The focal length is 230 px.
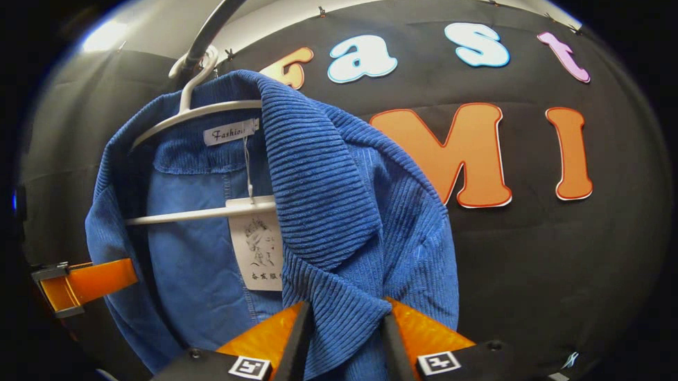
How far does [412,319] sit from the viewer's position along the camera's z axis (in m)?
0.097

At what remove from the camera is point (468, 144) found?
0.520 m

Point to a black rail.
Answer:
(234, 7)

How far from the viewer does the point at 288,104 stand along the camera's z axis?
12.4 centimetres

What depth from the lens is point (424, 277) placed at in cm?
13.9

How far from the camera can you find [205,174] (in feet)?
0.571

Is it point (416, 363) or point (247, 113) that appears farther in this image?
point (247, 113)

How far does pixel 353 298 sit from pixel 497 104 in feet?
2.227

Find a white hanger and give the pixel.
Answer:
(200, 113)

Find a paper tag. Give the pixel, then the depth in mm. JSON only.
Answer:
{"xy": [255, 250], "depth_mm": 169}

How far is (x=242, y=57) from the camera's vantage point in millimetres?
906

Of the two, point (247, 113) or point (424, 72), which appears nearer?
point (247, 113)

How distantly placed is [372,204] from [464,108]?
586mm

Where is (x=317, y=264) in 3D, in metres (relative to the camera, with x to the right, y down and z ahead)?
(-0.012, 0.048, 0.120)

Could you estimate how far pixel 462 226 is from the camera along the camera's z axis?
1.768 ft

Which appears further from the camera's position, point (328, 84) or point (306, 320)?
point (328, 84)

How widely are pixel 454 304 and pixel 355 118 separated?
187 mm

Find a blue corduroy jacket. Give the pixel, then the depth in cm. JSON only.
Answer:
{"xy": [338, 181], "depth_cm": 12.2}

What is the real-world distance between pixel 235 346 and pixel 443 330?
9.9 cm

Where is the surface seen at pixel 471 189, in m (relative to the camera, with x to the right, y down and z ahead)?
(0.354, -0.010, 0.522)

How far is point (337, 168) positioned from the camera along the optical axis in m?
0.123
